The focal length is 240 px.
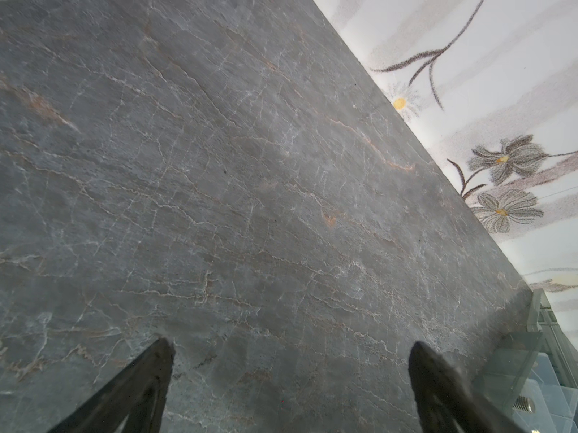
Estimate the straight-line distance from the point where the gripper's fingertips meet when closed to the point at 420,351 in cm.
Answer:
4.7

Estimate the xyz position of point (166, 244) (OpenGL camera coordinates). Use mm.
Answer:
(-84, -18, -167)

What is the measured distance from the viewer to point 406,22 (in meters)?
0.35

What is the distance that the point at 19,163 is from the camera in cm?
13.9

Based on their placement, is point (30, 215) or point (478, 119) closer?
point (30, 215)

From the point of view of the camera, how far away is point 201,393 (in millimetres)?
155

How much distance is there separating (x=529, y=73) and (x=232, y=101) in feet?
1.35

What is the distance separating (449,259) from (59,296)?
1.403 ft

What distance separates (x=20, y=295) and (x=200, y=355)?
10.0cm

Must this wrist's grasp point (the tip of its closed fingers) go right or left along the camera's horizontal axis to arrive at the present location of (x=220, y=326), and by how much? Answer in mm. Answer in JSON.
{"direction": "left", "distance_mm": 48}

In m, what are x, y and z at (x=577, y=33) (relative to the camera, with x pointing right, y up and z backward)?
(0.354, 0.211, -0.293)

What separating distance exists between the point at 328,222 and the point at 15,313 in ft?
0.74

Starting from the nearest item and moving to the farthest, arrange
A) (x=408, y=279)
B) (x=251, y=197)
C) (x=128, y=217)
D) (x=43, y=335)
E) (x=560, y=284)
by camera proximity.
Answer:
(x=43, y=335) → (x=128, y=217) → (x=251, y=197) → (x=408, y=279) → (x=560, y=284)

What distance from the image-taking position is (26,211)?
0.443 ft

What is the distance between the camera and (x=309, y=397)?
0.627ft

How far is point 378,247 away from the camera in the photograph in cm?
28.2

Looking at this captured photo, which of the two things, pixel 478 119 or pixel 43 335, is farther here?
pixel 478 119

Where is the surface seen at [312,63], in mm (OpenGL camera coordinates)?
(31, 188, -314)

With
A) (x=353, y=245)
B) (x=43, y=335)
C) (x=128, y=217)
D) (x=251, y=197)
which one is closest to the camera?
(x=43, y=335)

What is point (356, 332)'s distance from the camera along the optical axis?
23.3cm

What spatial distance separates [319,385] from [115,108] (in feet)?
0.83

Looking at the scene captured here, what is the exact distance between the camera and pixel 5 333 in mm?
120

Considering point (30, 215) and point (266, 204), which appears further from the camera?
point (266, 204)

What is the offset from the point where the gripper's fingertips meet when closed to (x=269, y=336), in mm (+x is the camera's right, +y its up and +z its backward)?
(-15, -37, -92)

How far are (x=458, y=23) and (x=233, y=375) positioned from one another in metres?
0.48

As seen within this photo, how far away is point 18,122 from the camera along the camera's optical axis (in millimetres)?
143

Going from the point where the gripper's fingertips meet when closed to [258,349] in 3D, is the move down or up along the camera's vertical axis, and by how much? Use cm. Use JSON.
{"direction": "down", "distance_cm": 4.3}
